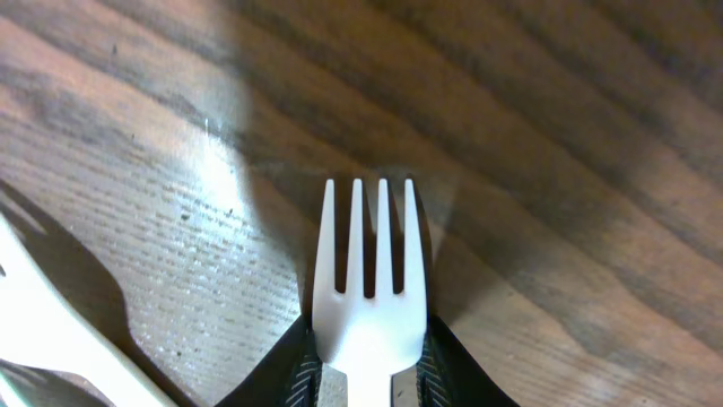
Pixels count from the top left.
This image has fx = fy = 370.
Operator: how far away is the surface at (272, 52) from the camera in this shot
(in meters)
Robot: roughly 0.061 meters
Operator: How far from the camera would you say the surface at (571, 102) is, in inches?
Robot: roughly 2.6 inches
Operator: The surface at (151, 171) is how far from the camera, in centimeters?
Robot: roughly 7.3 centimeters
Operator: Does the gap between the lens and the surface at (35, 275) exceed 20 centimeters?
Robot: no
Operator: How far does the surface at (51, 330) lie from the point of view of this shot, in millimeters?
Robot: roughly 83 millimeters
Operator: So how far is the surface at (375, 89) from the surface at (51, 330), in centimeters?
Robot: roughly 9.0 centimeters
